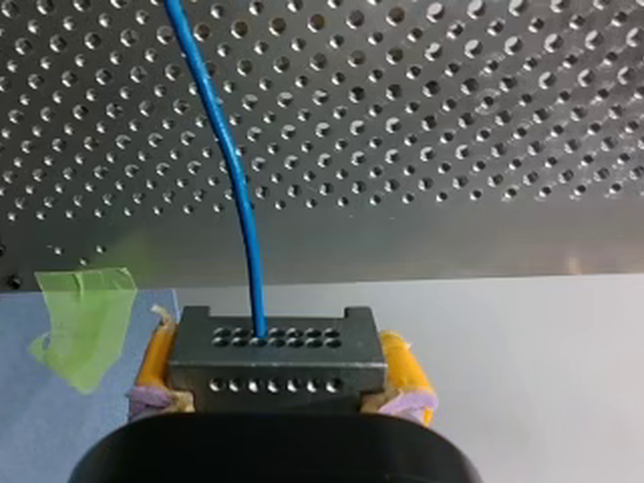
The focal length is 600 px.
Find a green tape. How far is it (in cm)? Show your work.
Pixel: (87, 296)
Endpoints: (75, 386), (88, 270)
Apparent size = √((88 − 75)² + (386 − 270)²) = 117 px
Physical size ≈ 8.4 cm
Distance from the camera = focal length × physical size / apparent size = 600 × 8.4 / 117 = 43.1 cm
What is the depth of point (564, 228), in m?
0.385
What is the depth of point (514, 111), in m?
0.339
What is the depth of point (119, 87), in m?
0.346
